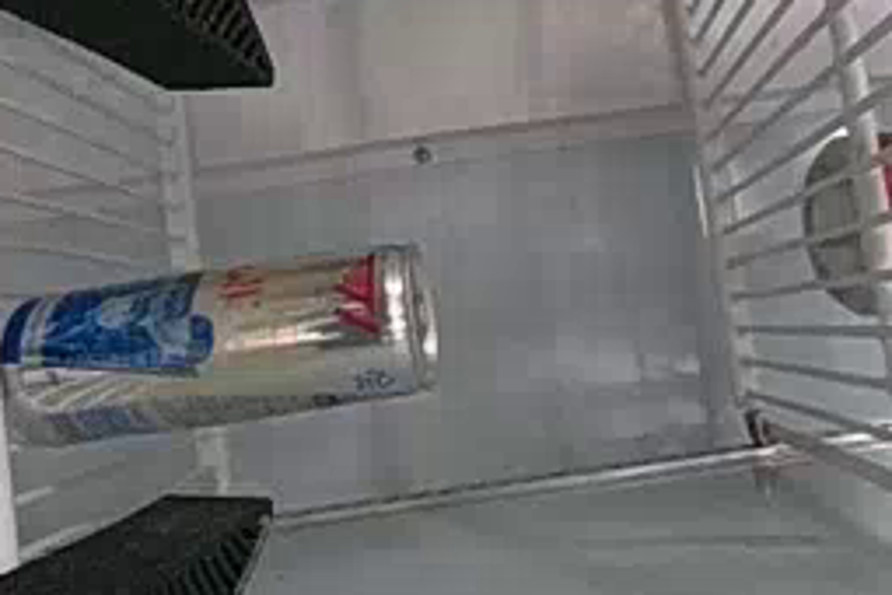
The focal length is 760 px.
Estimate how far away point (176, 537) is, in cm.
14.9
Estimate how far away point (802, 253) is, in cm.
41.1
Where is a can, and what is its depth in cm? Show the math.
Pixel: (225, 344)
Edges: (0, 375), (430, 318)
Apparent size = √((430 − 0)² + (375 − 318)²) = 434 px
Real size ≈ 13.6 cm
Depth = focal length × real size / apparent size = 760 × 13.6 / 434 = 23.8 cm
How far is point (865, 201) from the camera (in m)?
0.24
